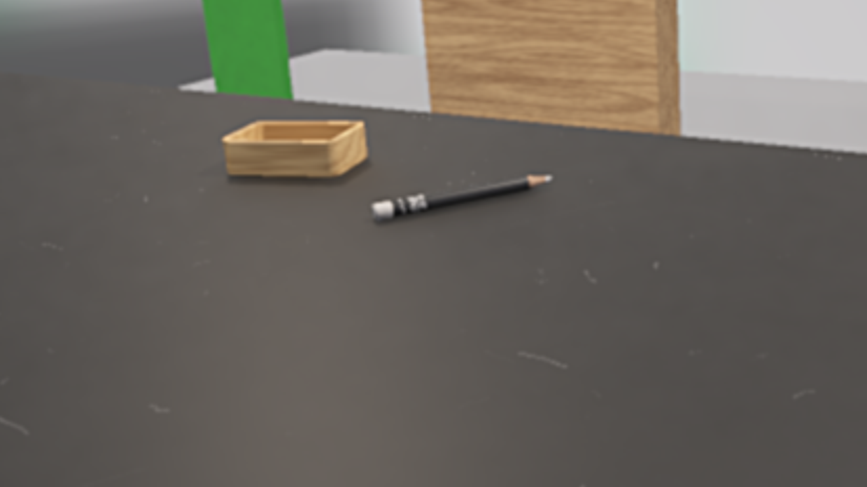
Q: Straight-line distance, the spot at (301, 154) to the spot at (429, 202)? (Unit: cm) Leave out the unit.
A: 12
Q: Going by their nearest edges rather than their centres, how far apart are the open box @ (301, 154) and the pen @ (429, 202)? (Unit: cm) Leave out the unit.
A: 9
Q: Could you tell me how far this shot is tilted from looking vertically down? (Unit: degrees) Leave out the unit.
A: 71
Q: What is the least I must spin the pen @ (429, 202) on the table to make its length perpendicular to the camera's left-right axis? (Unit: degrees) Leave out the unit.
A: 71
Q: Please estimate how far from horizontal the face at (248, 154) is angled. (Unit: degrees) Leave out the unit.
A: 90
